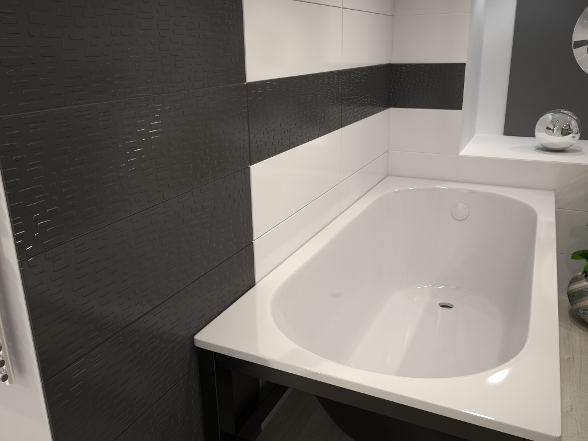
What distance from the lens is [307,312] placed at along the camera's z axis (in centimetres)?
210

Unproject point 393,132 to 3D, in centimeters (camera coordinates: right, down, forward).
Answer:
(65, -47, 334)

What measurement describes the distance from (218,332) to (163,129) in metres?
0.65

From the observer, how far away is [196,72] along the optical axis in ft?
4.71

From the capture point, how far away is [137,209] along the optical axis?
128 centimetres

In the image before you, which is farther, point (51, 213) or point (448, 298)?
point (448, 298)

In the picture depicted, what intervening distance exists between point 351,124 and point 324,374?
1572mm

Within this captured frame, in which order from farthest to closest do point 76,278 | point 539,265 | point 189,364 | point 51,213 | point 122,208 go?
point 539,265 > point 189,364 > point 122,208 > point 76,278 > point 51,213

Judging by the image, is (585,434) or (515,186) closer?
(585,434)

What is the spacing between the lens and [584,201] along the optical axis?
2.96 m

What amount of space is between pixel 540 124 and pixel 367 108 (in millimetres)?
1170

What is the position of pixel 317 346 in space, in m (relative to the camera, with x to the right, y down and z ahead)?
(0.10, 0.61, 2.19)

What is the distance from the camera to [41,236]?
1036mm

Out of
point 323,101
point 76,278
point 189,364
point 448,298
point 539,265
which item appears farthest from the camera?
point 448,298

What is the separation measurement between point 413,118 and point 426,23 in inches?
22.5

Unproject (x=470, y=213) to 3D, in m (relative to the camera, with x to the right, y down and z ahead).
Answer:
(1.07, 0.06, 3.10)

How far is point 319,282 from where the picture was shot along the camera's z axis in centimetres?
221

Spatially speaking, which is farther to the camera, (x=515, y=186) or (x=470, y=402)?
(x=515, y=186)

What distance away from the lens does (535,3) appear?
11.5 feet

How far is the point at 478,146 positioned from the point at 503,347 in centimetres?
144

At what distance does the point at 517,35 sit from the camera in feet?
11.8

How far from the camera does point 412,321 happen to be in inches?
112

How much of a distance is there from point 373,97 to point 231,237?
1.59m
